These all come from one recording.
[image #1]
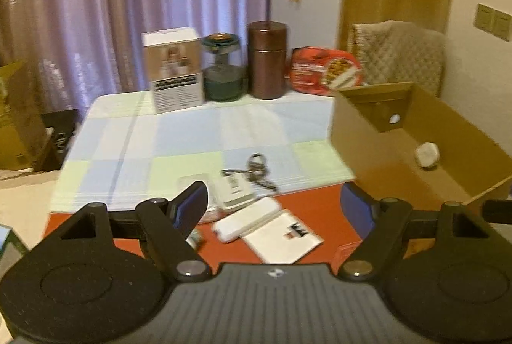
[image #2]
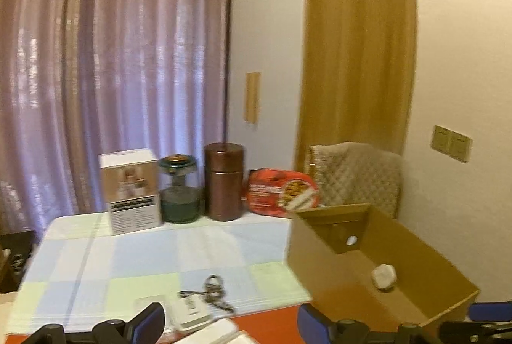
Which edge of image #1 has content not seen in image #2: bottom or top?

bottom

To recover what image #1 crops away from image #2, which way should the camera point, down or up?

up

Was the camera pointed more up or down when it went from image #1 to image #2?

up

